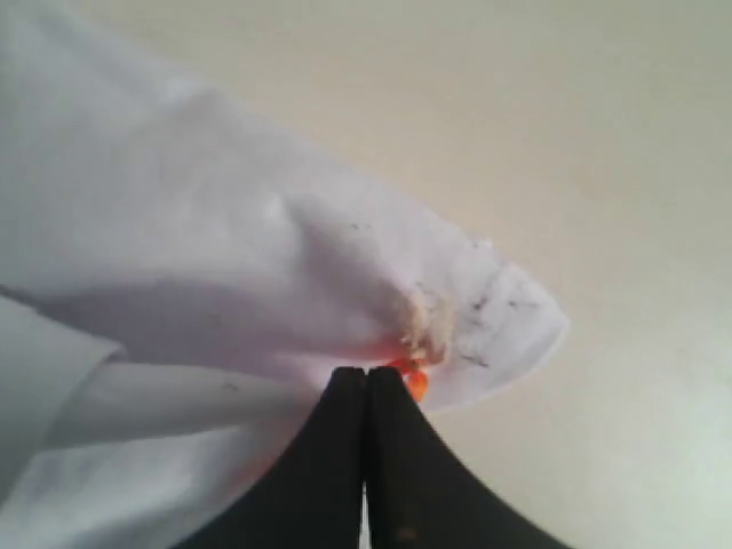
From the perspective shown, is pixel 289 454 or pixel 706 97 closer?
pixel 289 454

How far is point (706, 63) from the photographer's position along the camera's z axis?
0.655 ft

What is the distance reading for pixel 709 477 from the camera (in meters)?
0.199

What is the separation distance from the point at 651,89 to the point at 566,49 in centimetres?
3.5

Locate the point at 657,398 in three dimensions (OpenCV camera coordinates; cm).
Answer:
(10.0, 5.0, 19.5)

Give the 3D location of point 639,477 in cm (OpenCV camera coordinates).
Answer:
(9.4, 7.7, 19.4)

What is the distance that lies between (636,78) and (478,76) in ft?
0.189

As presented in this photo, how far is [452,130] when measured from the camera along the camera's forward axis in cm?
17.9

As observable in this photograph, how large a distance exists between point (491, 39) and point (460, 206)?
54 millimetres

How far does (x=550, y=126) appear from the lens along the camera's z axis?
7.31 inches

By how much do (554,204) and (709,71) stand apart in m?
0.077

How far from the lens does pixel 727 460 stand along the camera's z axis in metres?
0.200

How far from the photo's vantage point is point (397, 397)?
0.330ft

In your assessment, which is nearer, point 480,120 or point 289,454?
point 289,454

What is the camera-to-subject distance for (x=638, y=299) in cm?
19.4

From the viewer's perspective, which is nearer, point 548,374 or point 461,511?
point 461,511

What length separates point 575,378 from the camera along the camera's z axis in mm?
188

